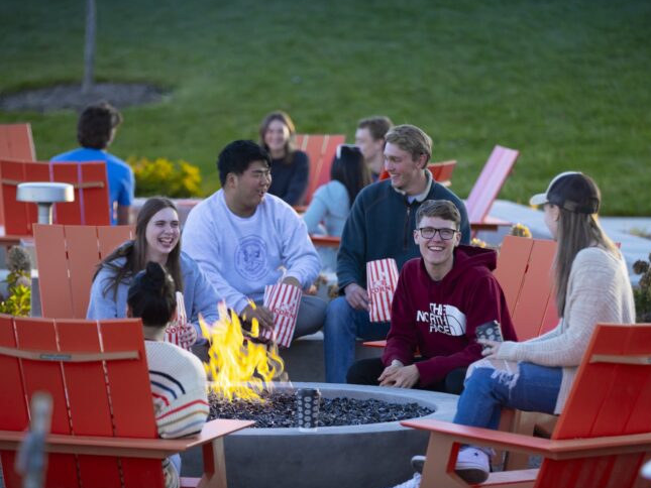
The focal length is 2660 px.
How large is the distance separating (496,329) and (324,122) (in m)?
32.3

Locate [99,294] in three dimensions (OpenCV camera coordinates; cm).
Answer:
(-100, 23, 1177)

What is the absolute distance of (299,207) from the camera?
70.9 ft

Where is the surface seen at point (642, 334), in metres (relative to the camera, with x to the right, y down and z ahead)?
(0.98, 0.28, 8.21)

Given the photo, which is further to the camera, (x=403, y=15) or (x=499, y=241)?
(x=403, y=15)

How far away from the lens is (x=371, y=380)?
40.8 ft

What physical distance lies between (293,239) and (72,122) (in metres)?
30.3

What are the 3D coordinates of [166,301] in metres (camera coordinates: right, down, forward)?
(-0.55, 0.20, 9.18)

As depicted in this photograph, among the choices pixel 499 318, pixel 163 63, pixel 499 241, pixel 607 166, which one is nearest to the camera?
pixel 499 318

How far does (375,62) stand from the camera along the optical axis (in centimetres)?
4918

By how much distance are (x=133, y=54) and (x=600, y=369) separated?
43204 millimetres

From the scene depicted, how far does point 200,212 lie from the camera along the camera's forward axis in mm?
13901

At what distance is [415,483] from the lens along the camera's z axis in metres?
9.34

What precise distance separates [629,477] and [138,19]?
1850 inches

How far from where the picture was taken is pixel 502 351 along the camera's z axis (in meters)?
9.36

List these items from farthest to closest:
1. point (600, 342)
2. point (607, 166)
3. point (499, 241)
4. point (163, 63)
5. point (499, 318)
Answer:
point (163, 63)
point (607, 166)
point (499, 241)
point (499, 318)
point (600, 342)

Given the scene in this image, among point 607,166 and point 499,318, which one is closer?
point 499,318

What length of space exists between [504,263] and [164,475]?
5.25m

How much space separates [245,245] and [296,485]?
4018 millimetres

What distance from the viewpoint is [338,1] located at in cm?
5601

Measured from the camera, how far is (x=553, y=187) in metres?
9.36

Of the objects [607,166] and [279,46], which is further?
[279,46]

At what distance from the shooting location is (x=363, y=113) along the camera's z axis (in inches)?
1707
